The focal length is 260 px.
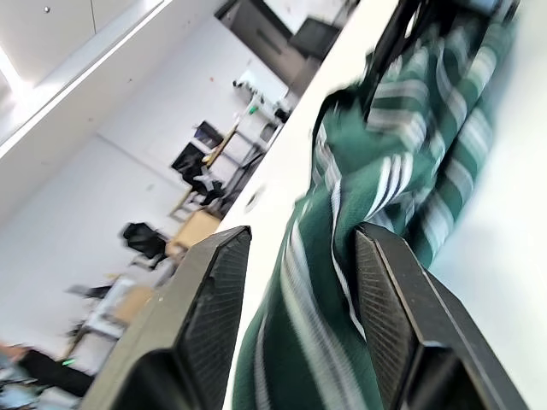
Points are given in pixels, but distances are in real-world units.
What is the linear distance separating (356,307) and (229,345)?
0.044 meters

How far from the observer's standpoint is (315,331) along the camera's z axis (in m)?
0.090

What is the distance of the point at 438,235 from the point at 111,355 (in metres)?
0.139

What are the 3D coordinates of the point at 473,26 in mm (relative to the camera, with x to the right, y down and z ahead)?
(139, -139, 184)

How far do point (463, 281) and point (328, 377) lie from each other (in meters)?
0.078

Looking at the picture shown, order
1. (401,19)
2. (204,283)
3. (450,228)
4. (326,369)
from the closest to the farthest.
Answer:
(204,283) → (326,369) → (450,228) → (401,19)

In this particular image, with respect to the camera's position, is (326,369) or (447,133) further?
(447,133)

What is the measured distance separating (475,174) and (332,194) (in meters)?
0.100

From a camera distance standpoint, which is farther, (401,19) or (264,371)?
(401,19)

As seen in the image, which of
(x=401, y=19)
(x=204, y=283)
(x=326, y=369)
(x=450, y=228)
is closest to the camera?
(x=204, y=283)

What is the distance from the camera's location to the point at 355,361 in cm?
8.6

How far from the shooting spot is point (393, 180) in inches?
3.99

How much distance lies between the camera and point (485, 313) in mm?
106

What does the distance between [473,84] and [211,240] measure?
18.2 centimetres

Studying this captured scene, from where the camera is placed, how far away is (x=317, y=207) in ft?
0.312

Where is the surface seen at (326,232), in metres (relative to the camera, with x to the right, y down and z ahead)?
(0.016, 0.005, 0.093)

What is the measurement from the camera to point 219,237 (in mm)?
84

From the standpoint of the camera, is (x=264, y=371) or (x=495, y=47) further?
(x=495, y=47)

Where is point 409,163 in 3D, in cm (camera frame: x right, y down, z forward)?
(5.4, -2.3, 11.0)

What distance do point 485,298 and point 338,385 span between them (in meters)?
0.074

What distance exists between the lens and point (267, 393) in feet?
0.304

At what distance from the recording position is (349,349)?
0.286ft

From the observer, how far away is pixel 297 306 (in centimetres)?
9.2
